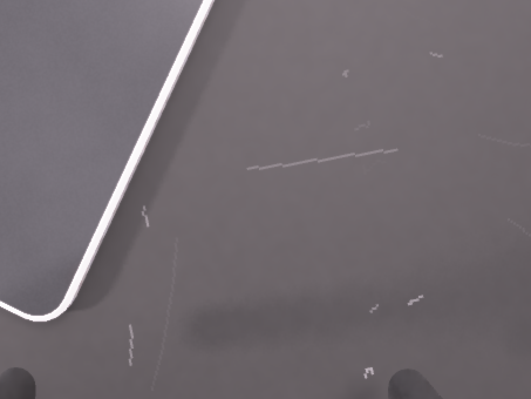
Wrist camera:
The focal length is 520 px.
Prompt: Give the along-axis distance from the fingertip plane to the phone. (Unit: meters) Use a full sentence.
Response: The approach depth from the fingertips to the phone is about 0.024 m.

Prompt: Question for the scene: gripper goes 0.037 m ahead in its facing direction — is the spot at pixel <178, 39> still beyond it?
Response: no

Prompt: Depth to the spot at pixel <32, 370>, please. (Unit: meters) Use a full sentence.
Response: Relative to the camera, the spot at pixel <32, 370> sits at a depth of 0.165 m.

Prompt: Is the spot at pixel <178, 39> positioned to the left or right of the gripper in this frame? Use a full sentence.
Response: The lateral correction needed for the spot at pixel <178, 39> is to the left.

Prompt: Determine if the phone is positioned left of the end effector.
Response: yes

Prompt: In its own camera frame, must the tool tip rise or drop to point straight at the phone? Use a full sentence.
Response: In my own camera frame, to point at the phone I have to go up.

